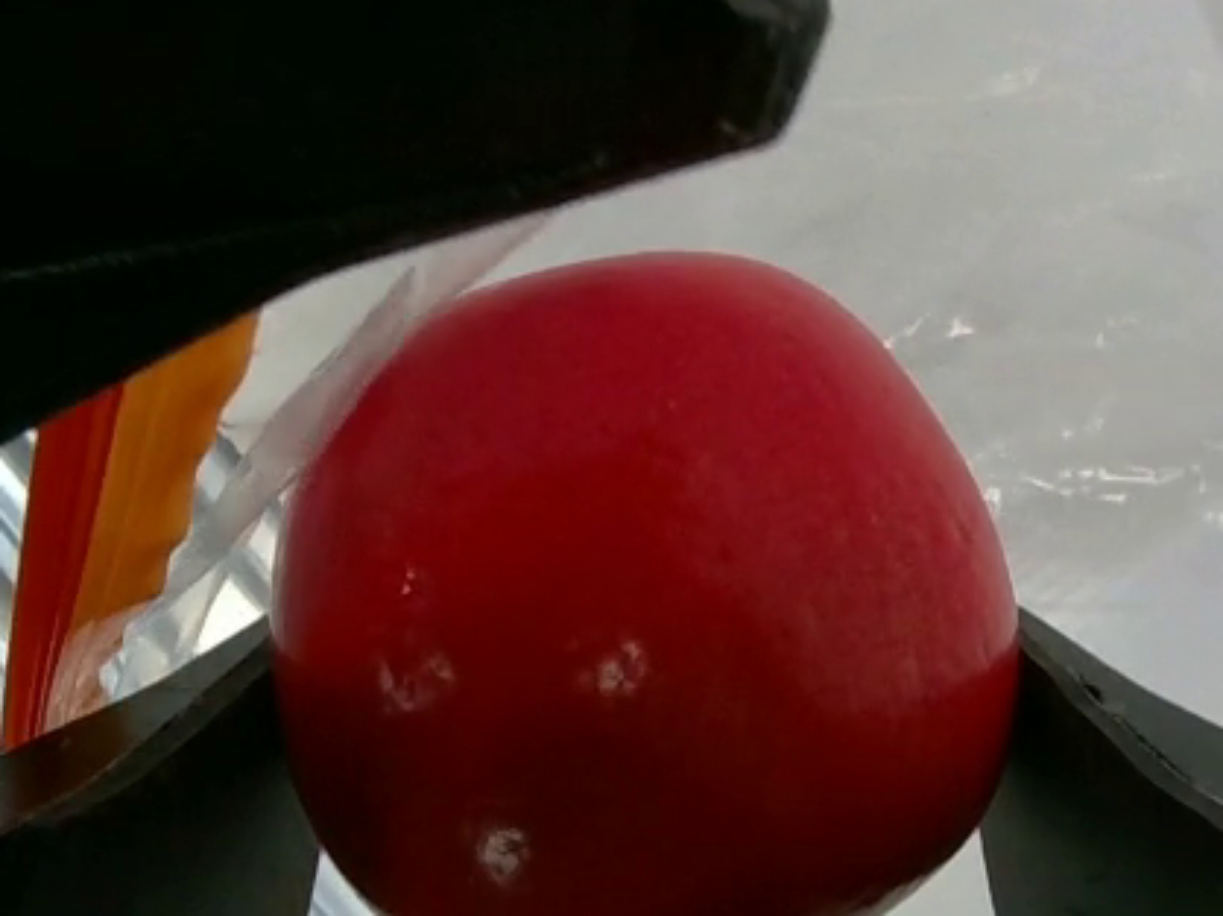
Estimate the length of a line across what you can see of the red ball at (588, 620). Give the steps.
True size ≈ 7.1 cm
Edge pixels: (292, 765), (952, 442)
Size in pixels = √((952 - 292)² + (765 - 442)²) = 735 px
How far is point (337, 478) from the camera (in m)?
0.107
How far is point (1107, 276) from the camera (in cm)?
29.0
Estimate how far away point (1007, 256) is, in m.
0.291
